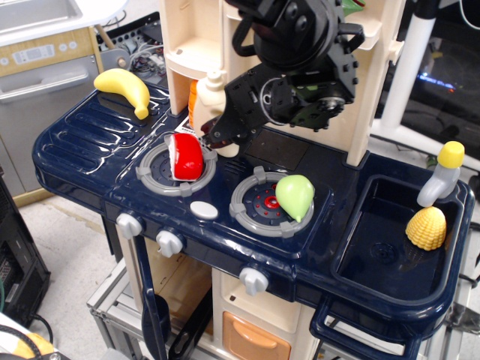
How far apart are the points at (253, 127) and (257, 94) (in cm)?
3.7
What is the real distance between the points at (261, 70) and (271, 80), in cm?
1.2
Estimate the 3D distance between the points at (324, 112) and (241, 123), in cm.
9.9
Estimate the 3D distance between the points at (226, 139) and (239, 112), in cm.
2.9
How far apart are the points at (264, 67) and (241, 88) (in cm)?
2.7
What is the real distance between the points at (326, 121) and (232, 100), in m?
0.095
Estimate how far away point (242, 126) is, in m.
0.414
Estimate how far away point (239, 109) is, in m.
0.409
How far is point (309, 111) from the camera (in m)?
0.336
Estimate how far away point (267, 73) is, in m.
0.381
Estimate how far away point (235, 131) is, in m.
0.409
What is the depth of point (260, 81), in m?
0.377
